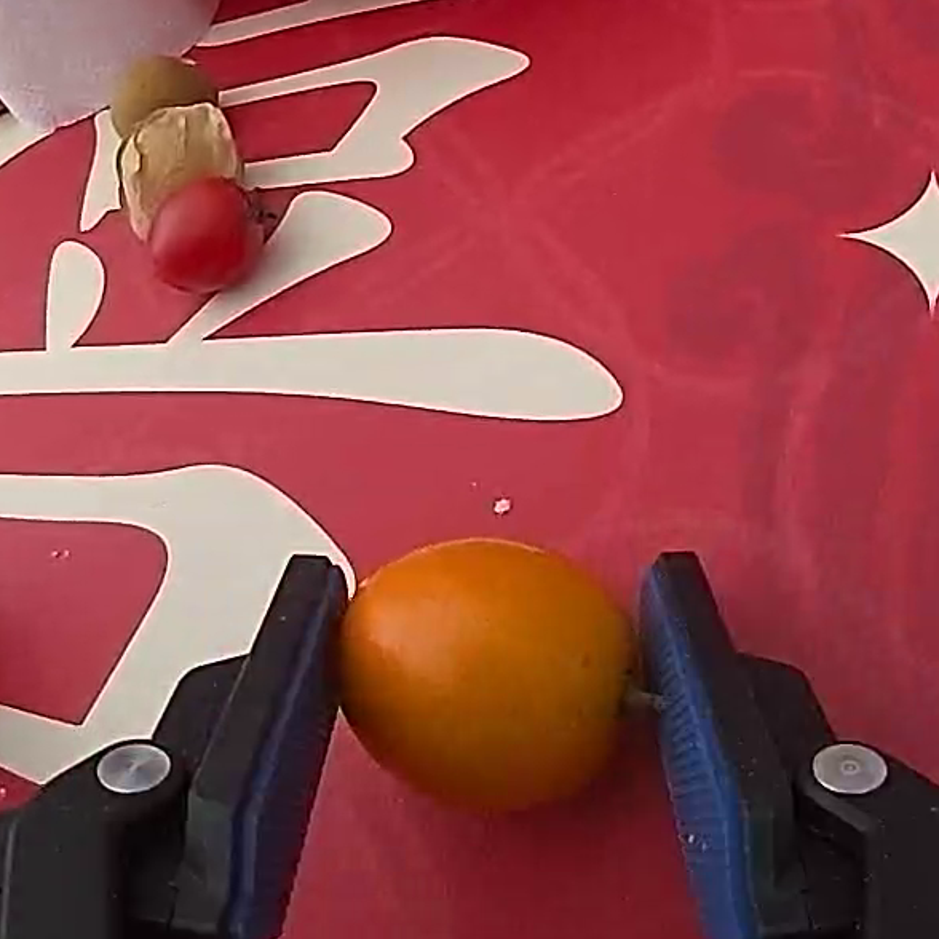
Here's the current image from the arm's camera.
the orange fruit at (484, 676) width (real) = 32 mm
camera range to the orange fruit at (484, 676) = 96 mm
